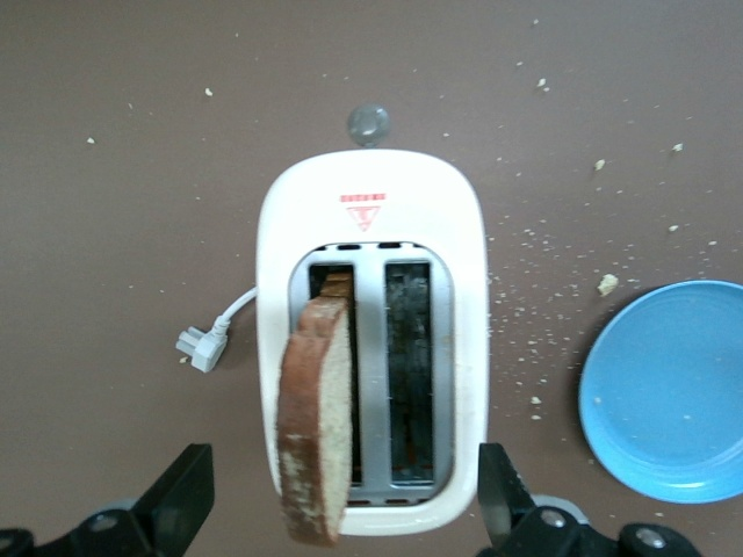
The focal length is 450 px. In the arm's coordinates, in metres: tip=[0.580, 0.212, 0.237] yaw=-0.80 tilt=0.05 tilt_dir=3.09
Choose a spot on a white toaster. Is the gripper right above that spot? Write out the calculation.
White toaster: pixel (372, 209)
Where the gripper would land: (363, 375)
Gap right in the picture ≈ 0.007 m
Gap up in the picture ≈ 0.091 m
Picture right, in the arm's axes = (cos(yaw), sin(yaw)) = (cos(-0.80), sin(-0.80)) = (0.697, -0.717)
Picture up, in the arm's axes = (-sin(yaw), cos(yaw)) = (0.717, 0.697)
Move = gap right * picture right + gap up * picture up = 0.007 * (0.697, -0.717) + 0.091 * (0.717, 0.697) = (0.070, 0.058) m
Goal = tip + move = (0.580, 0.212) + (0.070, 0.058) = (0.650, 0.270) m
Length of the move = sqrt(0.070^2 + 0.058^2) = 0.091 m
Lined up (within 0.02 m)? 0.091 >= 0.02, so no
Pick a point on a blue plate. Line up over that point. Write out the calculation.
Blue plate: pixel (668, 389)
Where the gripper would land: (363, 375)
Gap right in the picture ≈ 0.264 m
Gap up in the picture ≈ -0.067 m
Picture right, in the arm's axes = (cos(yaw), sin(yaw)) = (cos(-0.80), sin(-0.80)) = (0.697, -0.717)
Picture up, in the arm's axes = (-sin(yaw), cos(yaw)) = (0.717, 0.697)
Move = gap right * picture right + gap up * picture up = 0.264 * (0.697, -0.717) + (-0.067) * (0.717, 0.697) = (0.136, -0.236) m
Goal = tip + move = (0.580, 0.212) + (0.136, -0.236) = (0.716, -0.024) m
Length of the move = sqrt(0.136^2 + (-0.236)^2) = 0.272 m
Lined up before moving (within 0.02 m)? 0.272 >= 0.02, so no
